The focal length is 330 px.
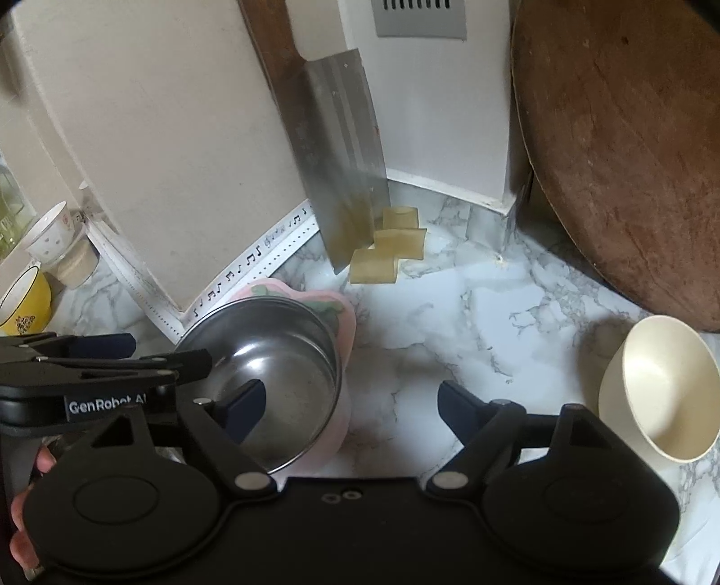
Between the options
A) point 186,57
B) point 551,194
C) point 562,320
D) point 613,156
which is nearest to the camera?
point 186,57

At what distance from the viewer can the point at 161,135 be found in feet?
0.521

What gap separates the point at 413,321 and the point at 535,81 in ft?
0.702

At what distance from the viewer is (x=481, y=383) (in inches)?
9.24

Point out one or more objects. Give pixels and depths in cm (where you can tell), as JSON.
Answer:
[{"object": "round wooden board", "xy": [630, 149]}, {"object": "cream bowl", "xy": [662, 387]}, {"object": "pink bowl", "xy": [344, 315]}, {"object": "steel bowl", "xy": [288, 356], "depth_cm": 20.5}, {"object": "yellow bowl", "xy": [25, 299]}, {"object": "cleaver", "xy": [342, 162], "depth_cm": 26.9}]

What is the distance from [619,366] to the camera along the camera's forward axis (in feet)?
0.544

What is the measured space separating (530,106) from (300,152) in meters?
0.177

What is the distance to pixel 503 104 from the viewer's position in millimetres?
204

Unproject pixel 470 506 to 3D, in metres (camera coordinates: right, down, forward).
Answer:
(0.021, 0.036, 0.050)

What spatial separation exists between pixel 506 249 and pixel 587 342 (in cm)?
12.5

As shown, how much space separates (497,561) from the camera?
0.036 metres

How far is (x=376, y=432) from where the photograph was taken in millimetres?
226

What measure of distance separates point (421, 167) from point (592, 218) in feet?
0.551

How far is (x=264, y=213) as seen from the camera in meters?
0.257

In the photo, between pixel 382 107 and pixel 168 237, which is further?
pixel 382 107

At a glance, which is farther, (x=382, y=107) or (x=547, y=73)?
(x=382, y=107)

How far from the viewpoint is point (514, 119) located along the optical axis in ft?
0.692

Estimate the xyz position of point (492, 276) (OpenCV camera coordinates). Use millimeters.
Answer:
(129, -27, 294)
